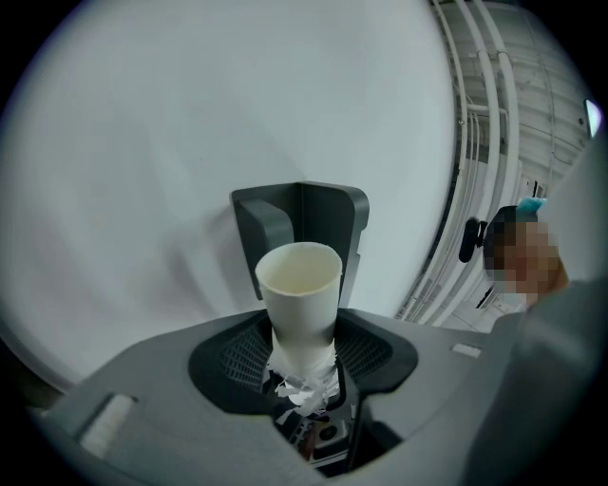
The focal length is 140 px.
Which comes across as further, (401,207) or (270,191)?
(401,207)

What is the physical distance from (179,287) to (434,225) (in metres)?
1.491

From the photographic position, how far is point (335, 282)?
0.215 ft

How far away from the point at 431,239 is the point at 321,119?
4.972ft

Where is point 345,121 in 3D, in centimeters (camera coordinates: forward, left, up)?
(17.9, -6.3, 18.6)

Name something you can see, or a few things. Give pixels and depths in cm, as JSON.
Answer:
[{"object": "bare cardboard tube", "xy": [299, 303], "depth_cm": 6.1}, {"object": "holder", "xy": [299, 214], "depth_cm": 19.4}]

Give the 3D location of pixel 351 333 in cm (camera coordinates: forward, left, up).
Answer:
(7.2, -2.7, -5.3)

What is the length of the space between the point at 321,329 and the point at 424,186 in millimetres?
691

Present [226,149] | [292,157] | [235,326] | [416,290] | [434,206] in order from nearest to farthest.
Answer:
1. [235,326]
2. [226,149]
3. [292,157]
4. [434,206]
5. [416,290]

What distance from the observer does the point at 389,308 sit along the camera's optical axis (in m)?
1.070

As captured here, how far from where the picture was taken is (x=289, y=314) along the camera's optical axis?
0.066 meters

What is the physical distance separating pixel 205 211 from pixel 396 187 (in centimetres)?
42.1

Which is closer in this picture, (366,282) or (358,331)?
(358,331)

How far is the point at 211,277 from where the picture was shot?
6.67 inches

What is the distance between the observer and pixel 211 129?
0.107 meters

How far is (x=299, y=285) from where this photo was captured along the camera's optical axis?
0.089m

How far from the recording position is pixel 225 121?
0.110m

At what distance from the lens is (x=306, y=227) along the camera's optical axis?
19.4 cm
